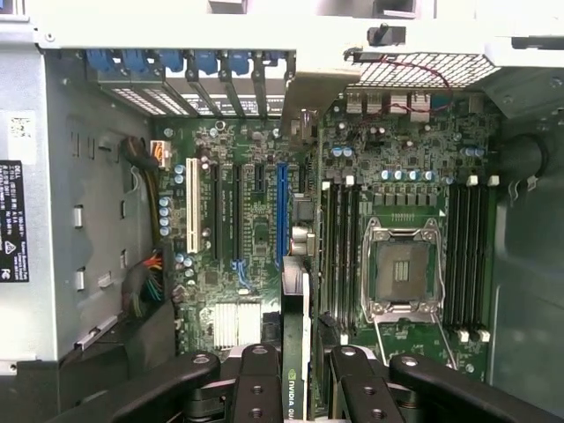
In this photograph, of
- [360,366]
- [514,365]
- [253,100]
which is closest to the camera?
[360,366]

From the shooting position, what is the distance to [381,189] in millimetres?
329

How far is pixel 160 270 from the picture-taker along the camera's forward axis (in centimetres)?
30.5

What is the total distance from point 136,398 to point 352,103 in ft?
0.931

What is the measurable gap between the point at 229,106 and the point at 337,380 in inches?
9.30

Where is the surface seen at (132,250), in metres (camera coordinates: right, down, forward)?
(-0.123, 0.029, 0.287)

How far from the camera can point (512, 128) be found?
30.9 cm

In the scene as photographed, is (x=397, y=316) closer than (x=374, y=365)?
No

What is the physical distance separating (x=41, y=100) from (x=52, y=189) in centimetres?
4.6

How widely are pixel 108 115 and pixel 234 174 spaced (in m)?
0.118

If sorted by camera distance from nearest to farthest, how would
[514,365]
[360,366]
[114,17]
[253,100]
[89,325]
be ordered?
[360,366] → [114,17] → [89,325] → [253,100] → [514,365]

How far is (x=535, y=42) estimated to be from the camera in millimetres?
190

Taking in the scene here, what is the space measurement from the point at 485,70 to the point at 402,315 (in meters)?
0.217

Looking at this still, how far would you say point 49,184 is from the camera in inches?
7.10

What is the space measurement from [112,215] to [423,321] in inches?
11.34

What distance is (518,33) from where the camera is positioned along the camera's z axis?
190 mm

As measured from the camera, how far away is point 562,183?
0.842ft

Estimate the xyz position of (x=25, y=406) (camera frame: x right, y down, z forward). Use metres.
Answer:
(-0.139, 0.104, 0.187)

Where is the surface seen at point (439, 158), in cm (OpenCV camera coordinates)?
(15.0, -5.5, 32.8)

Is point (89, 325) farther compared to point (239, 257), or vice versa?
point (239, 257)

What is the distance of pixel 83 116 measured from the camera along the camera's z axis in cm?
21.1

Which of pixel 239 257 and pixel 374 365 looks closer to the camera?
pixel 374 365

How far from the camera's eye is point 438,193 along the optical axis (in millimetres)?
330
